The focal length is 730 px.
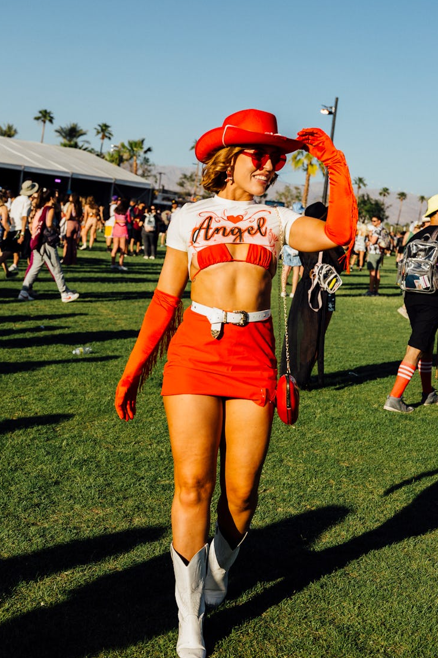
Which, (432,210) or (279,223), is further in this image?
(432,210)

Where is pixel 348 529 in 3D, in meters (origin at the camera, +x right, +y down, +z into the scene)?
(0.77, 1.20, 4.38)

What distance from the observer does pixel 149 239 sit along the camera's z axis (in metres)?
24.5

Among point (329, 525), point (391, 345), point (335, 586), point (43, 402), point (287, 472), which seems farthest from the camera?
point (391, 345)

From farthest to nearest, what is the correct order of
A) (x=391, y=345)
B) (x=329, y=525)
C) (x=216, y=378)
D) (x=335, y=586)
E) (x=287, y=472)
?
(x=391, y=345) → (x=287, y=472) → (x=329, y=525) → (x=335, y=586) → (x=216, y=378)

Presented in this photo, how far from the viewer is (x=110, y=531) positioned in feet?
13.2

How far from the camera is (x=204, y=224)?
10.1 feet

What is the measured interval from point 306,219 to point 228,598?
1.81 m

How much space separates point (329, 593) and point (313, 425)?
117 inches

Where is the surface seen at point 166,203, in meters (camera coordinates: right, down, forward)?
(-4.08, -9.70, 56.13)

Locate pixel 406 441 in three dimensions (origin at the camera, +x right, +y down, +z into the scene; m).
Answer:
(1.61, 0.96, 6.28)

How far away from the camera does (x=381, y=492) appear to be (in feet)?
16.5

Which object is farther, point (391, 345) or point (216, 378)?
point (391, 345)

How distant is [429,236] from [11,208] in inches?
437

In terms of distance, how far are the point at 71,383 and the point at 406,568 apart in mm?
4267

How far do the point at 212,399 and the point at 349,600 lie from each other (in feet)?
4.28

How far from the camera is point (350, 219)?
118 inches

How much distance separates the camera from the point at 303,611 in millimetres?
3368

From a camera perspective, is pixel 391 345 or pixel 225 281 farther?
pixel 391 345

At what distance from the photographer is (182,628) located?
2968 mm

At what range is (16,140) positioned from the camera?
1691 inches

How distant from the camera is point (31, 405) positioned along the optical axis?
6.35 metres

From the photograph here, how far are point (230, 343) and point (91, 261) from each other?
1845 cm
